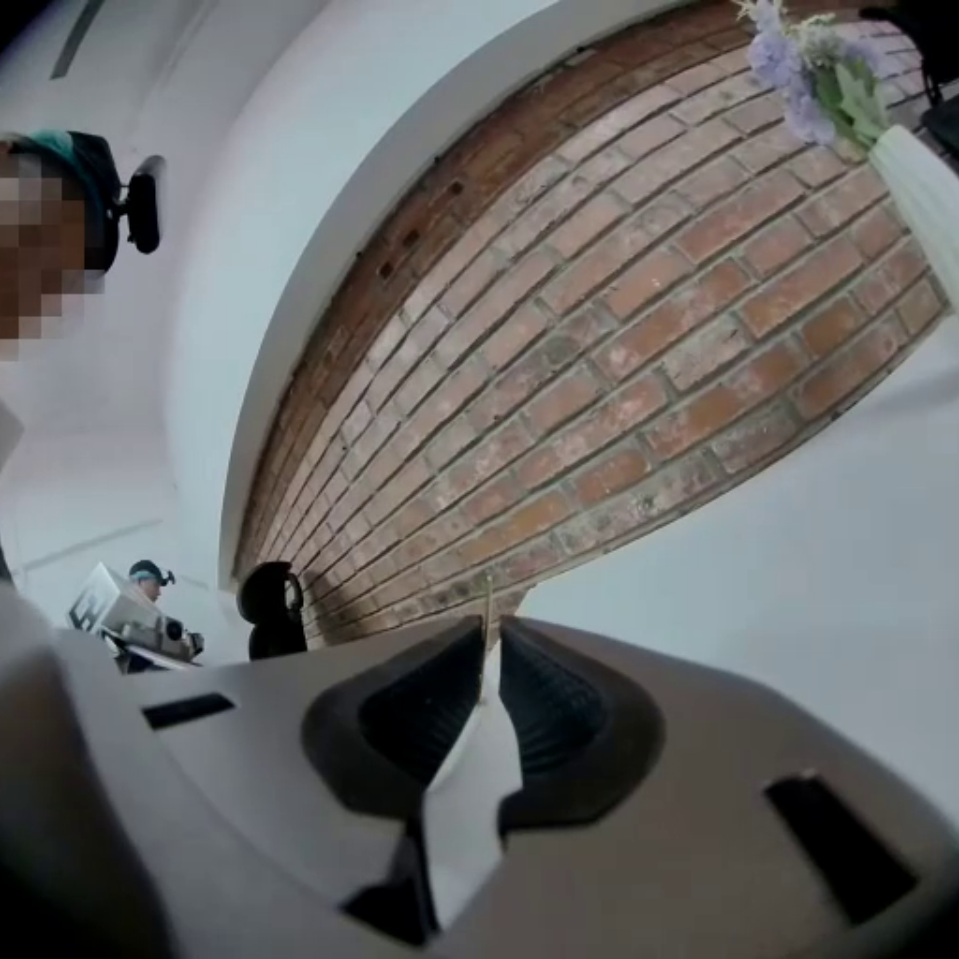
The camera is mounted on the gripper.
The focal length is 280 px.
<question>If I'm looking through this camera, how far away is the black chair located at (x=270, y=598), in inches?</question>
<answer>Around 26.9 inches.</answer>
